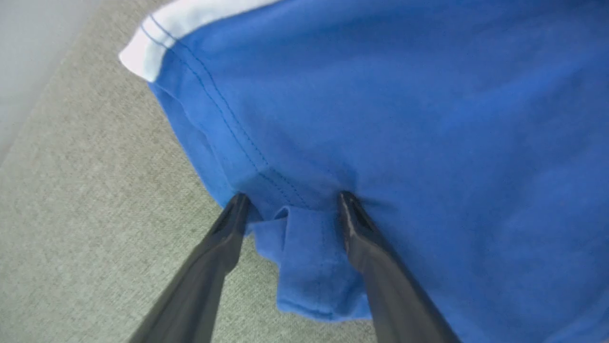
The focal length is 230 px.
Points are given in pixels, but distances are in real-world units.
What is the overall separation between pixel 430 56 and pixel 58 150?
202mm

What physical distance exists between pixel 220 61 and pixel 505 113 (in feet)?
0.392

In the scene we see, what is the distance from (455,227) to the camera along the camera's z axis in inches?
3.79

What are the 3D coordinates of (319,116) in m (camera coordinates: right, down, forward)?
(0.006, -0.021, 0.098)

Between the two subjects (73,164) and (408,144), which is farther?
(73,164)

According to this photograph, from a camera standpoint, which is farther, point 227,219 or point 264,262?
point 264,262

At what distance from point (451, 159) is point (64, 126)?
0.667 ft

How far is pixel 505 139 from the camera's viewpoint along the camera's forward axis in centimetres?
9.1

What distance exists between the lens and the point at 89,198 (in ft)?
0.421

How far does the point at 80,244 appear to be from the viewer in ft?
0.429

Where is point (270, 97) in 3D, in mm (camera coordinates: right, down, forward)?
(-14, -29, 99)

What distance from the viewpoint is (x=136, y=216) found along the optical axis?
123mm

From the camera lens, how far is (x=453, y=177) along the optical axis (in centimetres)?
9.6

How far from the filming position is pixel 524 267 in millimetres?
92

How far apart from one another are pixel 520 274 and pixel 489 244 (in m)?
0.017

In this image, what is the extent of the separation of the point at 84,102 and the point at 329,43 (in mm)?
138

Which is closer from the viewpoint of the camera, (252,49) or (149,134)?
(252,49)

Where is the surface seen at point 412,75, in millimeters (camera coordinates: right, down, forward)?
(43, -36, 91)

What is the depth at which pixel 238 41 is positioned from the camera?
100 mm

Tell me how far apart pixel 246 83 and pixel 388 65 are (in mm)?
59

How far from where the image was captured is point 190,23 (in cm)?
10.0
